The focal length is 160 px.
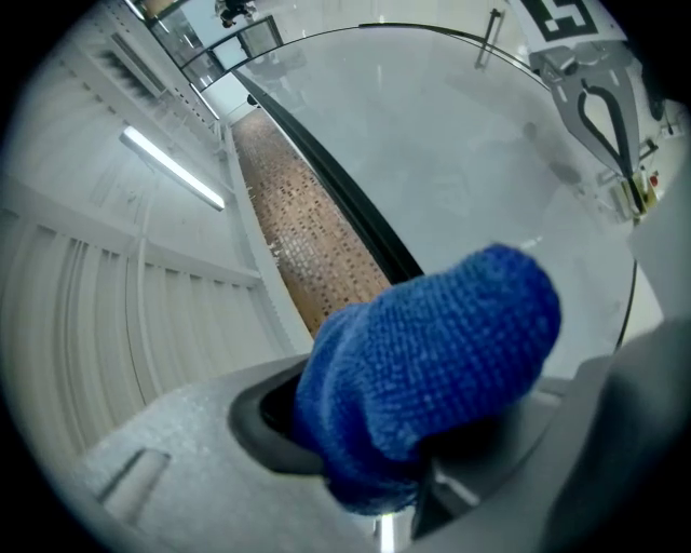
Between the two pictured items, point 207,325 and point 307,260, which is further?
point 307,260

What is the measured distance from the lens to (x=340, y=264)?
149.0cm

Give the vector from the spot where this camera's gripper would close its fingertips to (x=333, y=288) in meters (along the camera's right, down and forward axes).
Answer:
(-0.197, 0.048, 1.328)

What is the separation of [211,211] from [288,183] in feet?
3.391

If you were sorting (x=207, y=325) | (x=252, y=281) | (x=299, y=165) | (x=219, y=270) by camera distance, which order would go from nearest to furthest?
1. (x=207, y=325)
2. (x=219, y=270)
3. (x=252, y=281)
4. (x=299, y=165)

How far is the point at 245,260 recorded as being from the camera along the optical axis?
5.344ft

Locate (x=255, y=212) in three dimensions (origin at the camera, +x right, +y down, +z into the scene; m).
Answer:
(-1.259, -0.835, 1.799)

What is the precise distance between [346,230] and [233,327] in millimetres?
1305

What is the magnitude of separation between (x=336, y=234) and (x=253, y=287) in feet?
3.367

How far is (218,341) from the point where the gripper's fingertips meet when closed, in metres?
1.199

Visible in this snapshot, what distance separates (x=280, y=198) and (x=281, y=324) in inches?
59.16

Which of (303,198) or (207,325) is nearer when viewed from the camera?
(207,325)

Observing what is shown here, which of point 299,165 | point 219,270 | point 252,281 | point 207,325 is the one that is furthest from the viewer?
point 299,165

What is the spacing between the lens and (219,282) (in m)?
1.160

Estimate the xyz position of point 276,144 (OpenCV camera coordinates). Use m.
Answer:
(-1.357, -2.347, 2.213)

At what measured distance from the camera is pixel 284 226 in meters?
1.676

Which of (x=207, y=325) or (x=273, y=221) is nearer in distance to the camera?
(x=207, y=325)

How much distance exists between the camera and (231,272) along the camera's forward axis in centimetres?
121.7

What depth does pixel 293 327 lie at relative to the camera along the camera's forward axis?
136.9 centimetres

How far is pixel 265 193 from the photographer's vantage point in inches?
73.49

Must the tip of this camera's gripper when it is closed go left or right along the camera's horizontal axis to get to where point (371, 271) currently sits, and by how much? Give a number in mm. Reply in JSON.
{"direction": "right", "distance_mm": 150}

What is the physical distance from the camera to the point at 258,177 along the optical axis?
1.997 metres

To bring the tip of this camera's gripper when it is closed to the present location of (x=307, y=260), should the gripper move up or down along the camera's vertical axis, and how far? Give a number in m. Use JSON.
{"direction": "up", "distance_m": 0.217}

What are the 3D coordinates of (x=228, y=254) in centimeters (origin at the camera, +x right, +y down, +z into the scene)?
(-135.0, -25.0, 147.7)

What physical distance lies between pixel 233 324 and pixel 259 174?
221.8cm

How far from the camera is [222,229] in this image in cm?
159.2

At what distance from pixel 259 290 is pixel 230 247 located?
64.7 cm
